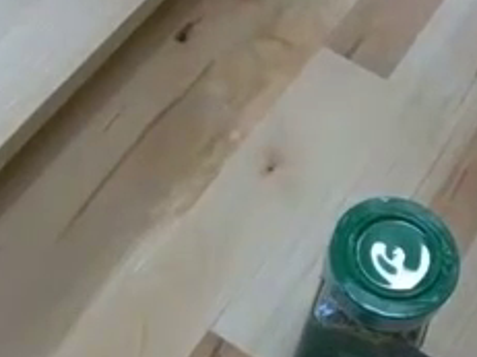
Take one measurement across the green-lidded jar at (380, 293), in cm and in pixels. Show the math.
True span ≈ 3.7 cm
Endpoints: (327, 267), (430, 318)
Span in the image = √((430 - 327)² + (318 - 267)²) = 115 px
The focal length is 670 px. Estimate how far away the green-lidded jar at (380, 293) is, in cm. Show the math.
Distance = focal length · true span / span in the image = 670 · 3.7 / 115 = 21.6 cm
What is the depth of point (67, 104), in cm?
36.4
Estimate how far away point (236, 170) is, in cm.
35.6
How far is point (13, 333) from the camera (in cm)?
31.1
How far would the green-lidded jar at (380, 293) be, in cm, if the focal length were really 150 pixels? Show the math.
Distance = focal length · true span / span in the image = 150 · 3.7 / 115 = 4.8 cm
